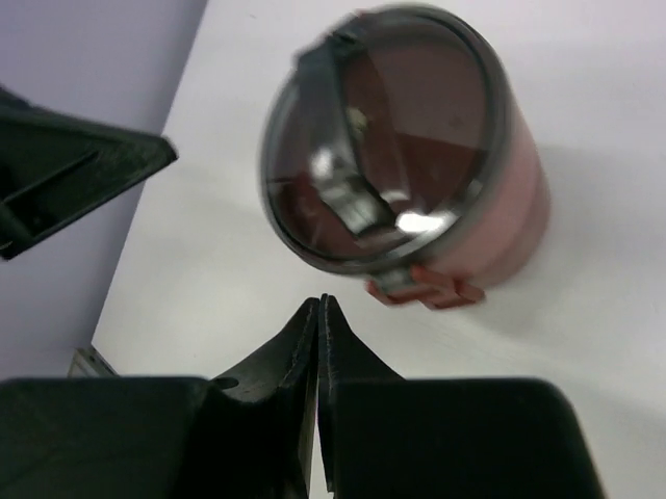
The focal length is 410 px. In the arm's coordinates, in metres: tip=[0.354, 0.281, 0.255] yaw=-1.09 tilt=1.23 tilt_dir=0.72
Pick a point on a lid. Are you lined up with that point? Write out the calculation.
Lid: at (380, 134)
Going straight down, the gripper lands at: (490, 340)
Error right in the picture ≈ 0.008 m (measured parallel to the ground, though from here the point appears left of the landing spot)
Error up in the picture ≈ 0.088 m
Picture right, in the arm's axes = (cos(yaw), sin(yaw)) = (cos(-1.09), sin(-1.09)) = (0.462, -0.887)
Picture up, in the arm's axes = (-sin(yaw), cos(yaw)) = (0.887, 0.462)
Move = error right × picture right + error up × picture up = 0.008 × (0.462, -0.887) + 0.088 × (0.887, 0.462) = (0.082, 0.034) m
Goal = tip + move = (0.354, 0.281) + (0.082, 0.034) = (0.436, 0.315) m
Length of the move = √(0.082² + 0.034²) = 0.089 m
Lined up (within 0.02 m)? 0.089 ≥ 0.02, so no
